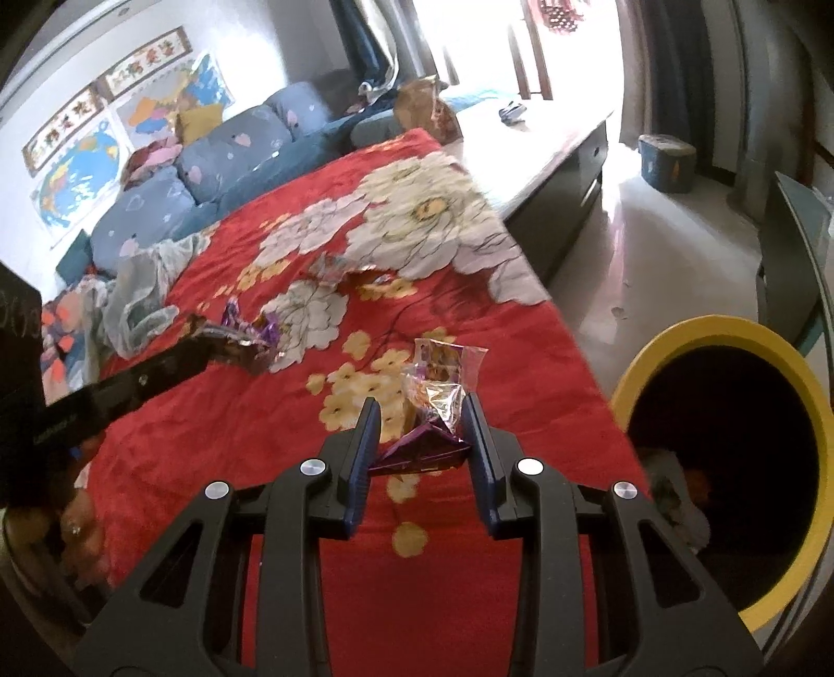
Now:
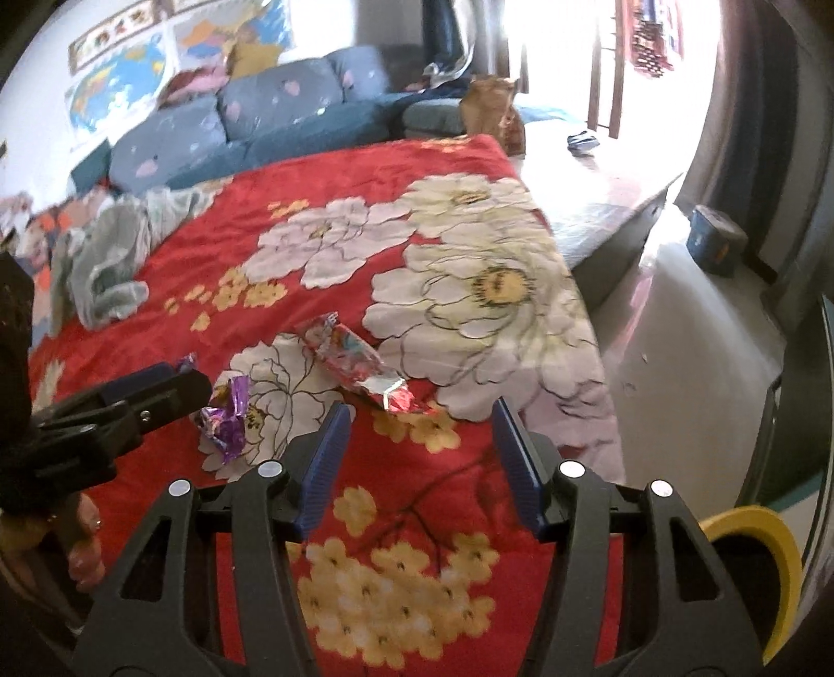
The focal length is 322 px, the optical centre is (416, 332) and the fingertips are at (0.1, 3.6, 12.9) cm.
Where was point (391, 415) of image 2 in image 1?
[371, 288]
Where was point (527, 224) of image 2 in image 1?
[446, 173]
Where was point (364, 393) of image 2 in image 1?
[350, 276]
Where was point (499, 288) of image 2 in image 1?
[427, 210]
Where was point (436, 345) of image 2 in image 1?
[392, 249]
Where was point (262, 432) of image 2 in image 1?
[290, 333]
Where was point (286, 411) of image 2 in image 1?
[305, 315]
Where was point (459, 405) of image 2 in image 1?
[412, 272]
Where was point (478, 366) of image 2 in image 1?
[420, 250]
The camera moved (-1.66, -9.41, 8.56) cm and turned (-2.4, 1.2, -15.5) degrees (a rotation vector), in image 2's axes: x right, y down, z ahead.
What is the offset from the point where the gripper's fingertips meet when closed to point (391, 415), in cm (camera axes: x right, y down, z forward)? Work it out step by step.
Same point in image 1: (371, 288)
Lens distortion: small
With the camera's turn undone = (371, 288) rotated by (2.4, -1.2, 15.5) degrees = (379, 263)
Shift in y = 263 − 415 = -152 px
Pixels from centre = 263 − 332 = -69 px
Depth = (focal length × move down − pixels from centre × move ahead) / shift = (322 × (-9.41) − (-69) × 8.56) / (-152) = (-3030.02 − (-590.64)) / (-152) = -2439.38 / (-152) = 16.0 cm
Right of the camera ≈ -1.3 cm
Down from the camera ≈ 4.3 cm
From the fingertips = (right, down, depth) − fingertips = (-1.3, 4.3, 16.0) − (0.1, 3.6, 12.9) = (-1.4, 0.7, 3.1) cm
Between the fingers? no
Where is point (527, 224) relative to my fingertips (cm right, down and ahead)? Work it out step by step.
Same point in image 1: (446, 173)
Lens distortion: too large to triangulate
Depth by eye ≈ 25.4 cm
Right of the camera ≈ 9.5 cm
Down from the camera ≈ -9.2 cm
From the fingertips = (right, down, depth) − fingertips = (9.5, -9.2, 25.4) − (0.1, 3.6, 12.9) = (9.4, -12.8, 12.5) cm
Between the fingers? no
